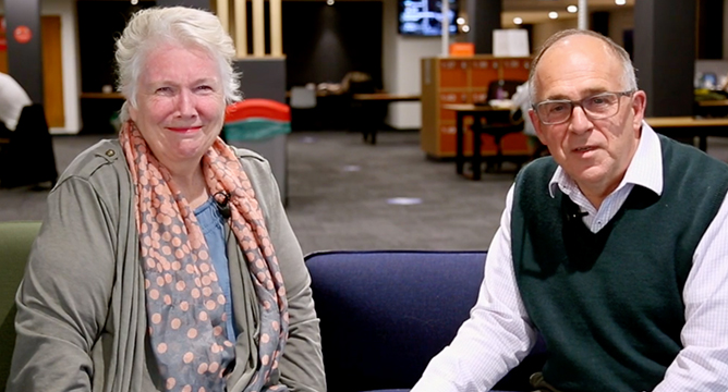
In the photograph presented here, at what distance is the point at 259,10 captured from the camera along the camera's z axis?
8.57 m

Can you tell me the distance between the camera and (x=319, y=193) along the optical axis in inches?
418

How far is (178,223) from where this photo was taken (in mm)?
2014

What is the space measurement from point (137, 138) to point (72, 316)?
16.8 inches

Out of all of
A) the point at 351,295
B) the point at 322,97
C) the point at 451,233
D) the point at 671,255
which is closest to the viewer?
the point at 671,255

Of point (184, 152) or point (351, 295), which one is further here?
point (351, 295)

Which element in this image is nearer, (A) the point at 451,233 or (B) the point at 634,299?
(B) the point at 634,299

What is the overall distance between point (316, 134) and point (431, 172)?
843 cm

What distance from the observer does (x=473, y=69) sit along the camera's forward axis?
563 inches

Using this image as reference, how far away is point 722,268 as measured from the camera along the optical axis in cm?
178

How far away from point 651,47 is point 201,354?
29.7 feet

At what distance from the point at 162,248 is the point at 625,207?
97 cm

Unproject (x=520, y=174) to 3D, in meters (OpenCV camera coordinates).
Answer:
(0.36, -0.05, 2.15)

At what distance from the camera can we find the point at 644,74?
10338mm

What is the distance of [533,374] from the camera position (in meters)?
2.34

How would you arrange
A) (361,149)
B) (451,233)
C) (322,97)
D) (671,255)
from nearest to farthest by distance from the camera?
(671,255), (451,233), (361,149), (322,97)

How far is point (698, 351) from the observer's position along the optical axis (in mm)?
1766

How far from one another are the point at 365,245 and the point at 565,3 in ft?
59.6

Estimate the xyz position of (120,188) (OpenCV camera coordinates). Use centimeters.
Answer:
(-52, -2, 199)

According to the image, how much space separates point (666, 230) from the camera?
186 centimetres

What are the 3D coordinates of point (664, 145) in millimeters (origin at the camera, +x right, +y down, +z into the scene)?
(635, -107, 1963)

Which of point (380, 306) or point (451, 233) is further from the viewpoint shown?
point (451, 233)

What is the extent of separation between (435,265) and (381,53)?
21.7 metres
